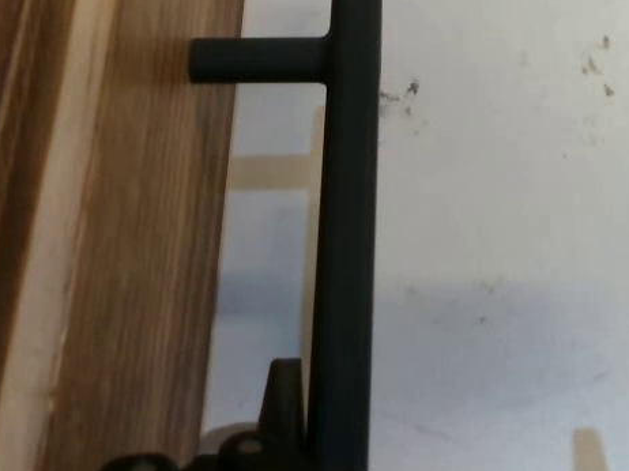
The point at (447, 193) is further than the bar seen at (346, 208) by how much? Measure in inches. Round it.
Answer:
3 inches
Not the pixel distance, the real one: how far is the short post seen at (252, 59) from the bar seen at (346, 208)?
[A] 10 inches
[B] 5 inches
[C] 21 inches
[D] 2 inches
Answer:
[D]
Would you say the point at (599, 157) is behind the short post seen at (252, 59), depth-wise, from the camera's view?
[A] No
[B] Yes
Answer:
[B]
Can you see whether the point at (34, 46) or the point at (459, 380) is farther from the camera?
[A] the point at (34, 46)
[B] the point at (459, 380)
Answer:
[B]
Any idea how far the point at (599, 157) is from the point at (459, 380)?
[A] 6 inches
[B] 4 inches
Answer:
[B]
